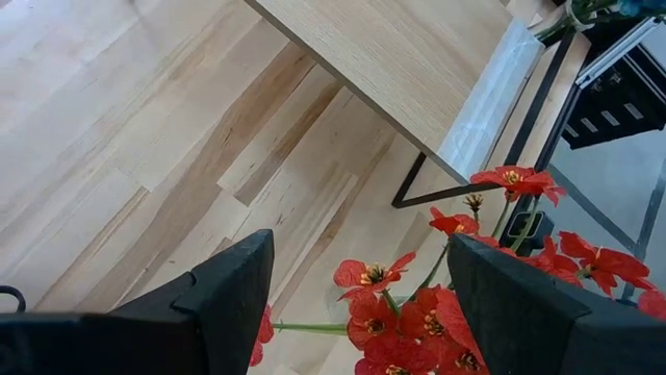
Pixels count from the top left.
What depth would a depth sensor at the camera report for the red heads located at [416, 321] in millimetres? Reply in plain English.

Depth: 157 millimetres.

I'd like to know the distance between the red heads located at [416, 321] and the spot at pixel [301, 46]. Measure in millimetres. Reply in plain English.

roughly 222 millimetres

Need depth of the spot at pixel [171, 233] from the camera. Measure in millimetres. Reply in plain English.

The depth is 348 millimetres.

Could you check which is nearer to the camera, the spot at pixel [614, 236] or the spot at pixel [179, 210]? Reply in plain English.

The spot at pixel [179, 210] is the nearer one.

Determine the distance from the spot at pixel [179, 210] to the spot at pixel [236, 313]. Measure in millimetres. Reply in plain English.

Roughly 315 millimetres in a straight line.

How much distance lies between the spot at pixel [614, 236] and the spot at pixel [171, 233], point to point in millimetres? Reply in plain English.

It comes to 2182 millimetres.

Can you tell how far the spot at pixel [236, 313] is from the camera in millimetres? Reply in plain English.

The spot at pixel [236, 313] sits about 73 millimetres away.

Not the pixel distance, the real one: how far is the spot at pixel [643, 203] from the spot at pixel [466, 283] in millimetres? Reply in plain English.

Around 2462 millimetres, point to point.

